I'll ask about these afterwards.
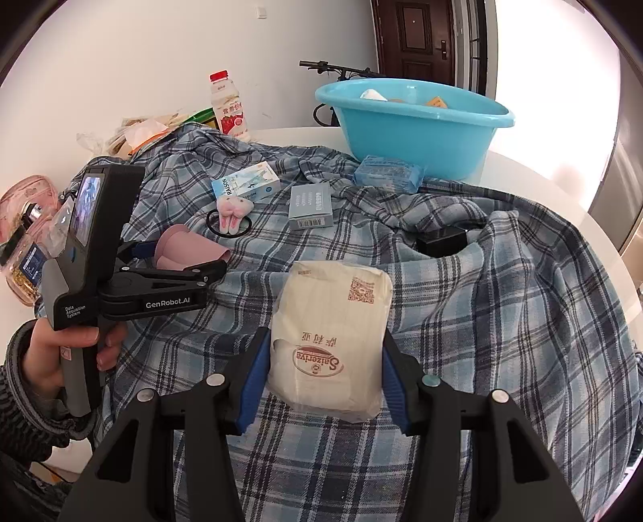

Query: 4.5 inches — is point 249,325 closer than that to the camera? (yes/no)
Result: No.
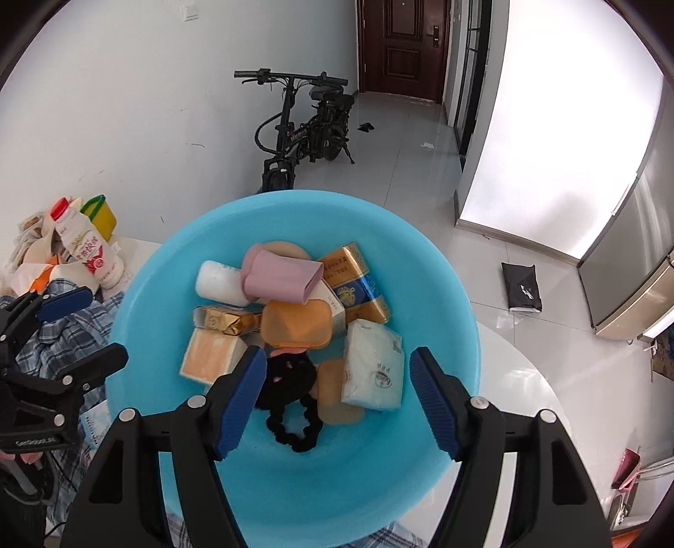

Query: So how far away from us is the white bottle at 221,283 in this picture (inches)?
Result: 9.2
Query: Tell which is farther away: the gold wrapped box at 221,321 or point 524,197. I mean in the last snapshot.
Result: point 524,197
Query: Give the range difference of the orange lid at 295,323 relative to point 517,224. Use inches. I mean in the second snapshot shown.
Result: -40.1
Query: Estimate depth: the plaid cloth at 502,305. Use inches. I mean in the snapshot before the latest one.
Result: 5.9
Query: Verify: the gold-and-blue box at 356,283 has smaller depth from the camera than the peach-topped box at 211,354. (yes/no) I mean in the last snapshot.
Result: No.
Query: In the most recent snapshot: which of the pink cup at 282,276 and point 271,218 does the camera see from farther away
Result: point 271,218
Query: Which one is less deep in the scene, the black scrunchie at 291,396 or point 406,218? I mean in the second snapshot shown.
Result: black scrunchie at 291,396
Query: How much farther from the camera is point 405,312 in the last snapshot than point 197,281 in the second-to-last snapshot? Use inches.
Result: 2.2
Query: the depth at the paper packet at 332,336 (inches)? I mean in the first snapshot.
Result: 4.3
